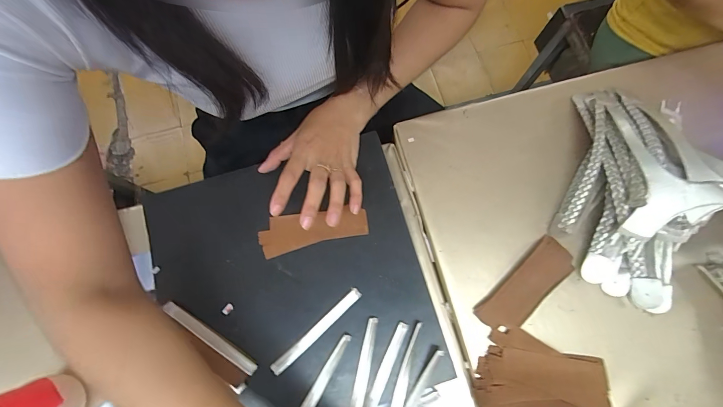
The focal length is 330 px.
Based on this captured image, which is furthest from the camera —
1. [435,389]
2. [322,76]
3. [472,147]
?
[472,147]

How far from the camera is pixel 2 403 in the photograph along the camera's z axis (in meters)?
0.295

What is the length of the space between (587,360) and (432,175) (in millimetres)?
269

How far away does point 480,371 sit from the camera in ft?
1.210

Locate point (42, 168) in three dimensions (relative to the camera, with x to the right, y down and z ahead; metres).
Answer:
(-0.202, -0.022, 0.209)

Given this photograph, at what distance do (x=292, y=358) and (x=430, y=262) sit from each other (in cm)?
19.4

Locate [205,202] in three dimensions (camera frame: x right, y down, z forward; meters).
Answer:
(-0.192, -0.001, 0.405)

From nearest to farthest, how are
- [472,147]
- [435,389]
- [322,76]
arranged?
1. [322,76]
2. [435,389]
3. [472,147]

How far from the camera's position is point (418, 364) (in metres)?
0.356

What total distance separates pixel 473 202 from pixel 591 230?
138 millimetres

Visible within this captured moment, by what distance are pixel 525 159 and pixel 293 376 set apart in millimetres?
385

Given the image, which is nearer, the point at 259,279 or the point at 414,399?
the point at 414,399

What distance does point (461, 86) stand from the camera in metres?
1.363

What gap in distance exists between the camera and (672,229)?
35.0 centimetres

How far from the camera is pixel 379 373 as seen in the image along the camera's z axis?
1.154 ft

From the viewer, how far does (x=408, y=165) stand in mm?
430

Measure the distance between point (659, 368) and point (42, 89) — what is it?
604 millimetres

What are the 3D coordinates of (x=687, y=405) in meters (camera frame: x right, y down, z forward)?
(0.350, 0.216, 0.353)

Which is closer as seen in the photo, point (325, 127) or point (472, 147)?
point (325, 127)

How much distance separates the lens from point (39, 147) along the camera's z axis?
8.01 inches

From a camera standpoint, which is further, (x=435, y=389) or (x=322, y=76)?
(x=435, y=389)

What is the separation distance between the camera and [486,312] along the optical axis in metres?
0.384

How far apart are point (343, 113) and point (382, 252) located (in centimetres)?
17.0
